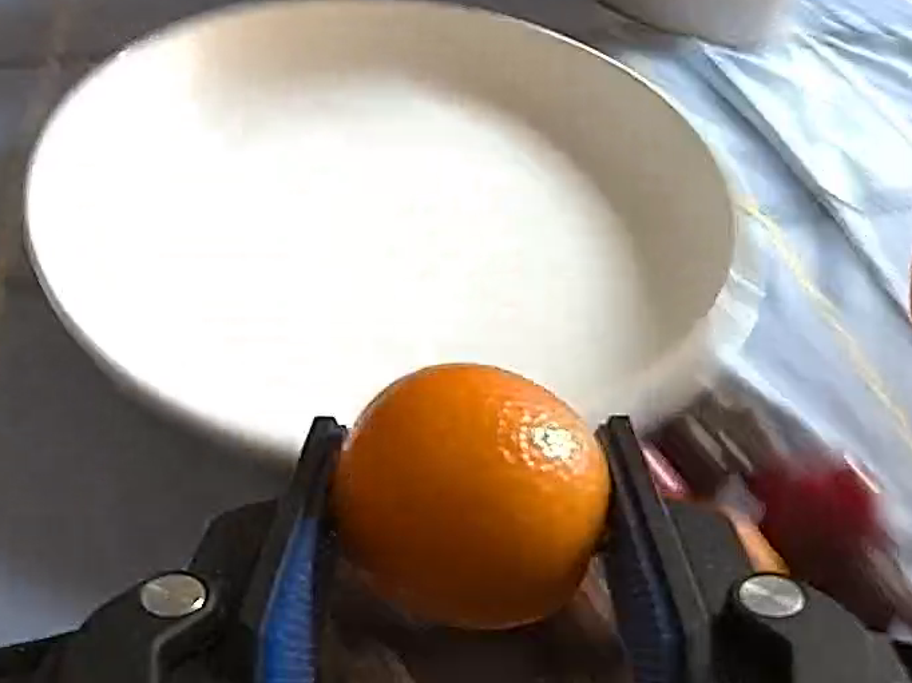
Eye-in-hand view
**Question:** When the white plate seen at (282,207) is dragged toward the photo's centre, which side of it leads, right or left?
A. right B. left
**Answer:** A.

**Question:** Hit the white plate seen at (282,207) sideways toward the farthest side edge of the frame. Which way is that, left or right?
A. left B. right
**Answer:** B.

